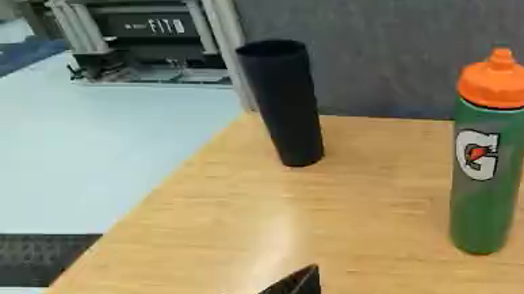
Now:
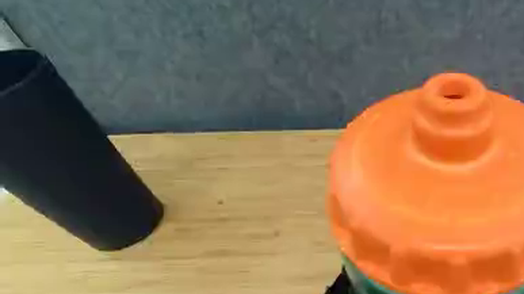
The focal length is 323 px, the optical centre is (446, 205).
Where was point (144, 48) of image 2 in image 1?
[319, 58]
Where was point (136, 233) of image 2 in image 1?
[310, 158]
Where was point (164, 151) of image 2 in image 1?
hidden
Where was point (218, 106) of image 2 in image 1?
[351, 100]
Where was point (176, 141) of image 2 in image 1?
[322, 119]
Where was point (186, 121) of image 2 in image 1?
[326, 110]
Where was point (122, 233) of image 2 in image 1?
[305, 155]
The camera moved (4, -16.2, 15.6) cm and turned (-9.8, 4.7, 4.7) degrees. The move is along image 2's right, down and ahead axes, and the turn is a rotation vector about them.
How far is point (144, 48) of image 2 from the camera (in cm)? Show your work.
In image 1: (319, 58)
Lens distortion: too large to triangulate
Depth by eye ≈ 35.5 cm
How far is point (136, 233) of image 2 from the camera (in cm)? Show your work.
In image 1: (310, 158)
Lens distortion: too large to triangulate
Depth by eye ≈ 30.1 cm
